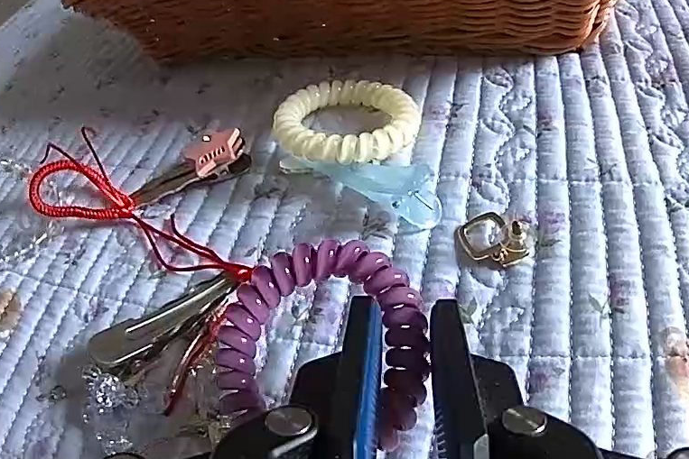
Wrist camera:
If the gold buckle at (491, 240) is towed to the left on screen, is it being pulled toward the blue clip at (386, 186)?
Yes.
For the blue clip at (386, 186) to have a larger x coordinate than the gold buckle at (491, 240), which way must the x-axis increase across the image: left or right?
Left.
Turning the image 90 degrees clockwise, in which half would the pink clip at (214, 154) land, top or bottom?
Top.
